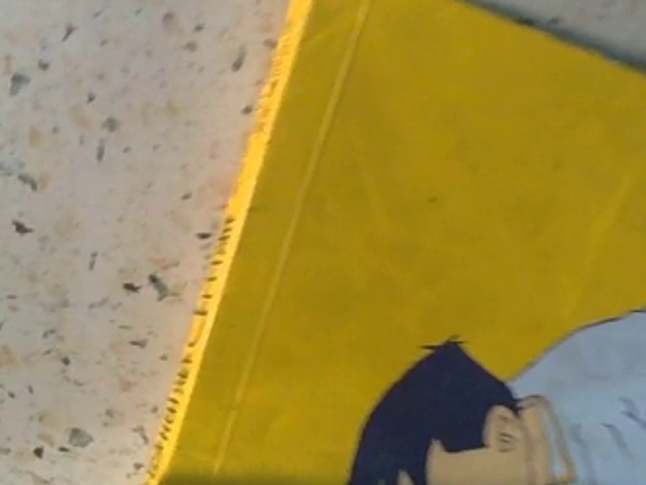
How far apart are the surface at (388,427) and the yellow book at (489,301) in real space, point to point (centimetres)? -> approx 2.6 centimetres
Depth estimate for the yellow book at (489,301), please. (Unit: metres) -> Estimated at 0.121 metres.
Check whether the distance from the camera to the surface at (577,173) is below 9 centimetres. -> no
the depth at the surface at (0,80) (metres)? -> I'd estimate 0.105 metres.
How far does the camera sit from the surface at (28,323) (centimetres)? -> I'd say 11.1 centimetres.
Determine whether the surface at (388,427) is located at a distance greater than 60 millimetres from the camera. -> yes
